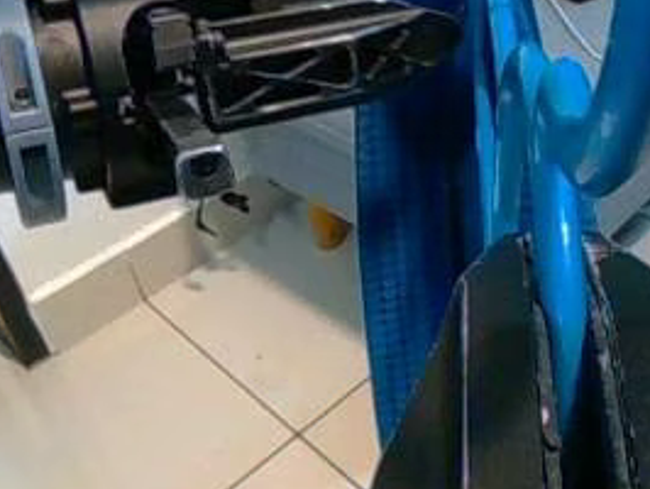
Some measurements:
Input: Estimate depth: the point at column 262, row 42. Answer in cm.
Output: I'd say 22.3 centimetres.
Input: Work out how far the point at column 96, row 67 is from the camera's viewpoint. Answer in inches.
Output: 8.9 inches from the camera.
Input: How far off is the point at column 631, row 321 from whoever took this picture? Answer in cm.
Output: It's roughly 8.0 centimetres from the lens.
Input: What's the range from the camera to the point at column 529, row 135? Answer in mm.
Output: 96 millimetres.
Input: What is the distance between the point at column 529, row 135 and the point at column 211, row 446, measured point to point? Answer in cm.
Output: I get 104.6 centimetres.
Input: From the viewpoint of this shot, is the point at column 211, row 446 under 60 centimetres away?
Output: No
